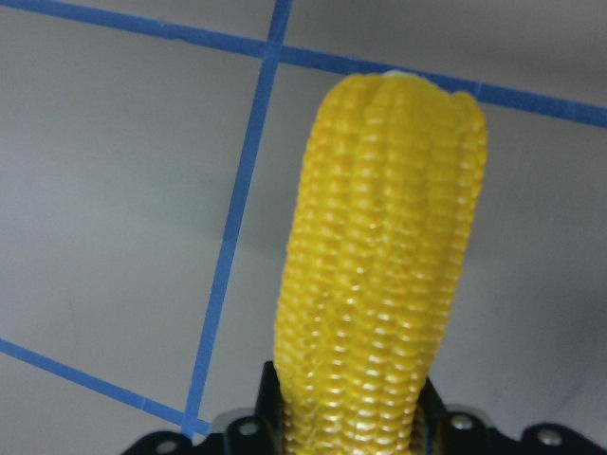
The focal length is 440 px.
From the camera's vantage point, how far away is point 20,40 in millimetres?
292

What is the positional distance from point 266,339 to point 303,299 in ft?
0.52

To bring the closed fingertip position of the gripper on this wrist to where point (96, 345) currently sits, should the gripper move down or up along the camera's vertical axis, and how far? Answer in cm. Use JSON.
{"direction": "down", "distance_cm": 2.2}

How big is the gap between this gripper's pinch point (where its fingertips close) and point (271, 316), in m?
0.11

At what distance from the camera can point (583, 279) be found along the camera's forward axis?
0.23 metres

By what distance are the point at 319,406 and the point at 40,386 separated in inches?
10.93

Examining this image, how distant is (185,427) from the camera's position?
0.29 meters

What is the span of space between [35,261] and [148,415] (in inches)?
5.18

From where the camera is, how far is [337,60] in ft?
0.81

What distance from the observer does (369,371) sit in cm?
11.7

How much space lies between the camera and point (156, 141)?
27.5 centimetres

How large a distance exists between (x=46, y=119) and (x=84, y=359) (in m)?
0.16

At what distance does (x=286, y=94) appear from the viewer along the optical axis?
25.4cm

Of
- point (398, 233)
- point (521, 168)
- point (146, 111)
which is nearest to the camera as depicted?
point (398, 233)

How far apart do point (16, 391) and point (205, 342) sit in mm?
158

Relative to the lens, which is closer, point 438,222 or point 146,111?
point 438,222

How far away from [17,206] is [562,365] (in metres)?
0.35

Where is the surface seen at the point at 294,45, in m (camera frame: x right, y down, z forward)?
(-0.008, -0.103, 0.251)

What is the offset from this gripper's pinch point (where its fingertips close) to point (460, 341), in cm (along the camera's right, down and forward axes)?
(7.3, 0.5, 8.2)

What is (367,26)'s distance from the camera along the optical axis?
0.790 feet

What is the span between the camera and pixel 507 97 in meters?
0.23

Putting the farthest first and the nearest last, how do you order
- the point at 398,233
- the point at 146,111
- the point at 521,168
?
the point at 146,111
the point at 521,168
the point at 398,233

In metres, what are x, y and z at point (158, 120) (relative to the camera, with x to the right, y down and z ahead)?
(-0.093, -0.066, 0.273)

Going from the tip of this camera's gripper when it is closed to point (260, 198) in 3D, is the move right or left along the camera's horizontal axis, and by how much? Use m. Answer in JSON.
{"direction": "left", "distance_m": 0.040}

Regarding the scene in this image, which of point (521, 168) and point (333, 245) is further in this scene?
point (521, 168)

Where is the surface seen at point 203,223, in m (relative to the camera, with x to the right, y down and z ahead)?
(-0.065, -0.002, 0.272)

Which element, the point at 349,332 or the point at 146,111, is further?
the point at 146,111
